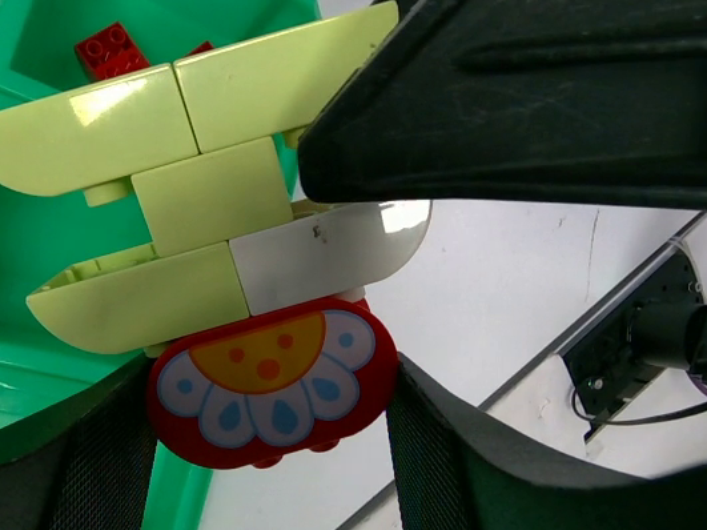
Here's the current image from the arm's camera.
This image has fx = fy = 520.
> How long is the pale yellow-green lego at pixel [201, 200] please? Use a full sentence.
Physically, the pale yellow-green lego at pixel [201, 200] is about 31 millimeters in length.
> From this photo, how wide is the pale yellow-green lego at pixel [201, 200]? Use a full sentence.
Measured across, the pale yellow-green lego at pixel [201, 200] comes to 18 millimeters.
> What's the depth of the pale yellow-green lego at pixel [201, 200] in this frame? Use a full sentence.
The estimated depth of the pale yellow-green lego at pixel [201, 200] from the camera is 113 millimeters.
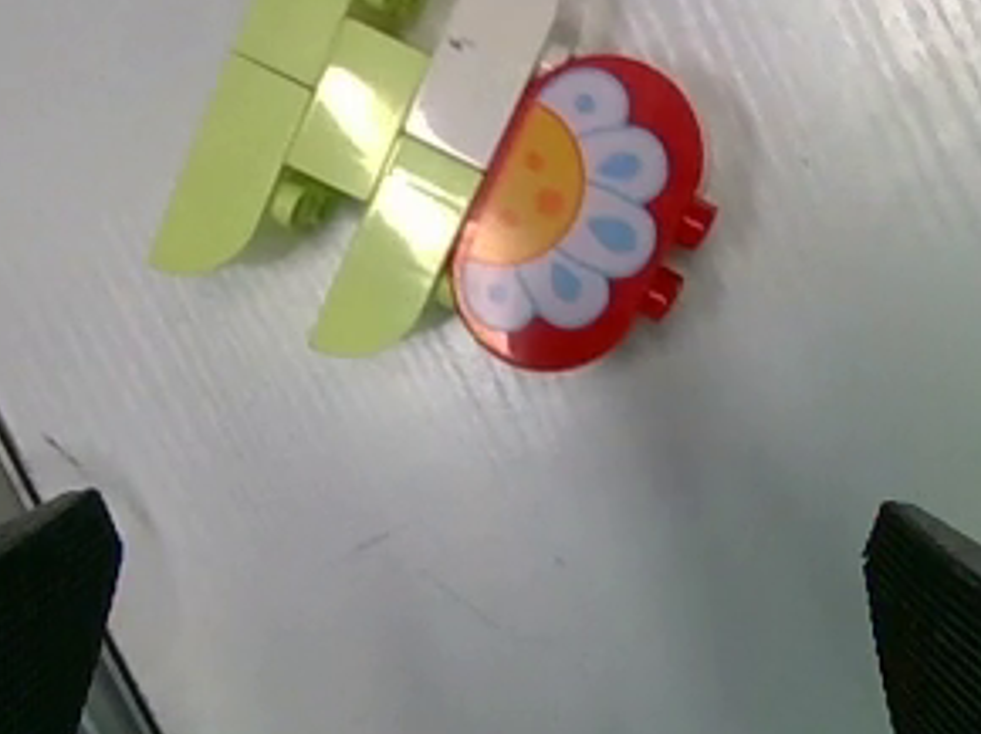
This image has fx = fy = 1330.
> How long is the flower at pixel [559, 224] please? Use a full sentence.
Physically, the flower at pixel [559, 224] is about 50 millimeters in length.
> From this photo, how wide is the flower at pixel [559, 224]? Use a full sentence.
Measured across, the flower at pixel [559, 224] comes to 34 millimeters.
> What's the depth of the flower at pixel [559, 224] in this frame? Use a full sentence.
The estimated depth of the flower at pixel [559, 224] from the camera is 256 millimeters.
